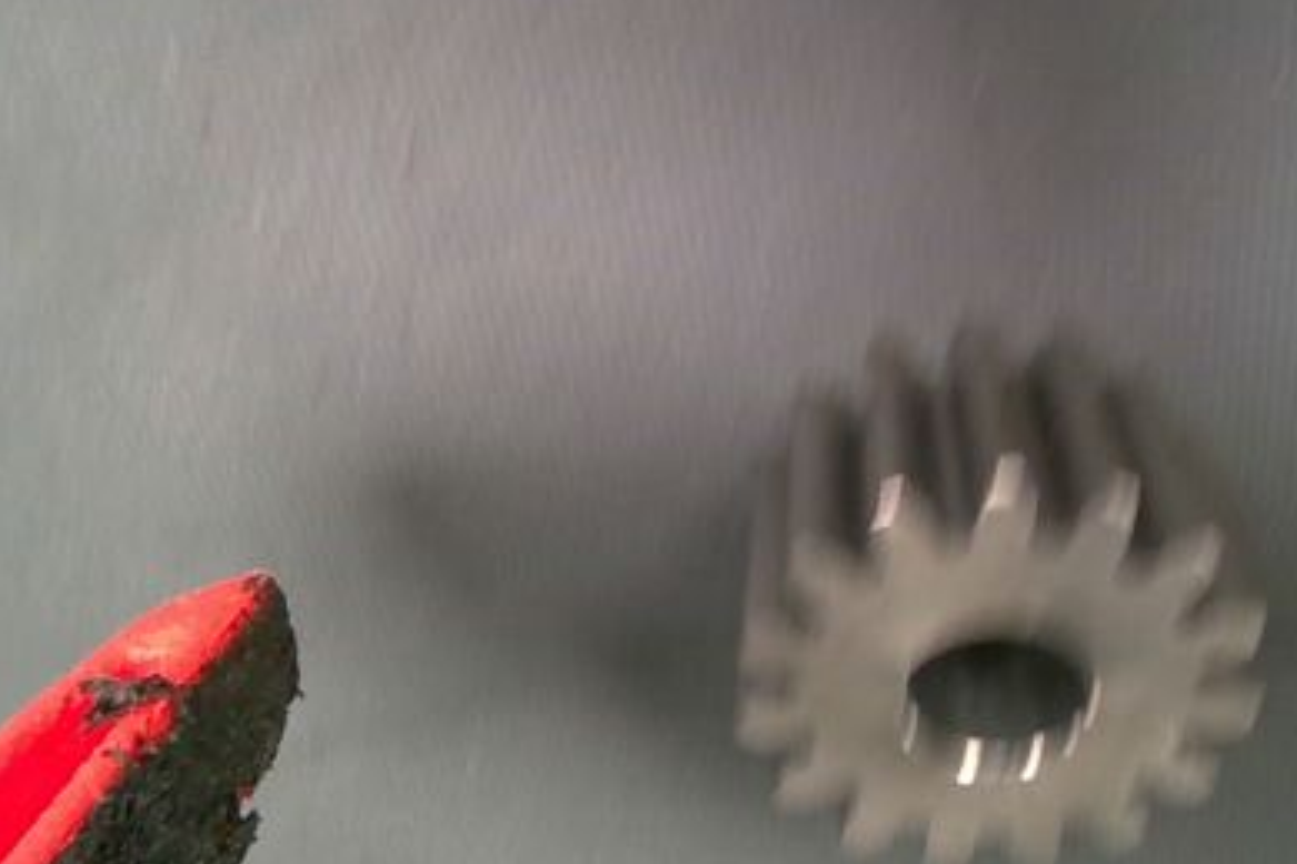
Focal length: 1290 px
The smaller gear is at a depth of 3.9 inches.
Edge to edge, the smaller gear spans 1.6 inches.
